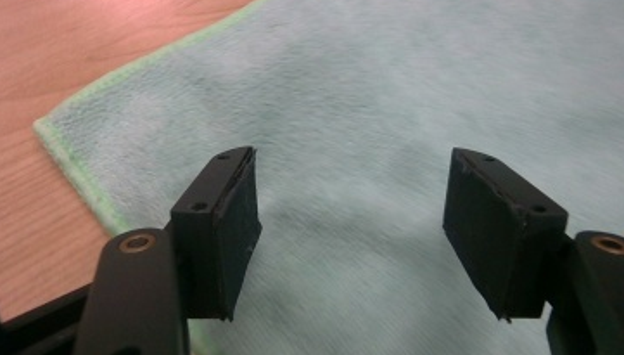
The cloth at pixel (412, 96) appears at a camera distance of 149 mm.
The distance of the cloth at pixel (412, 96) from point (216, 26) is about 87 mm.
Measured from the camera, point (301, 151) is 137 mm away.
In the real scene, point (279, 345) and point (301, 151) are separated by 65 mm, point to point.
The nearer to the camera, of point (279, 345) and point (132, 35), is point (279, 345).
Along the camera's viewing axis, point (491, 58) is 160 mm out.
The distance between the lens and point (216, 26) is 161 mm.
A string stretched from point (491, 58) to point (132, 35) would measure 152 mm.
